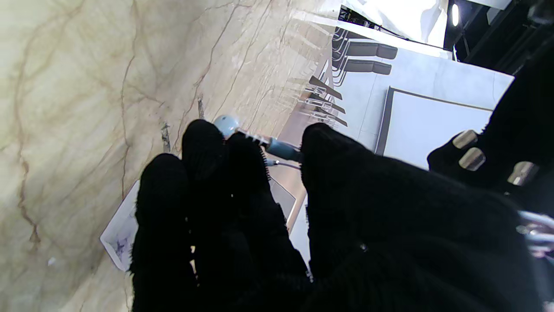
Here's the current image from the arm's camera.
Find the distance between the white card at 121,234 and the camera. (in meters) ~0.188m
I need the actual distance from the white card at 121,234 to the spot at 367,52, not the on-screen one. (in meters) ~1.185m
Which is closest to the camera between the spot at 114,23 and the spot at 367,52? the spot at 114,23
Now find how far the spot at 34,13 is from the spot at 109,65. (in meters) ~0.042m
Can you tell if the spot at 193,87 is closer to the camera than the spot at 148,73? nope
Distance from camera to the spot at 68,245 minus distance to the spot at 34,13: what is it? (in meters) ~0.058m
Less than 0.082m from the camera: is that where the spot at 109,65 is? nope
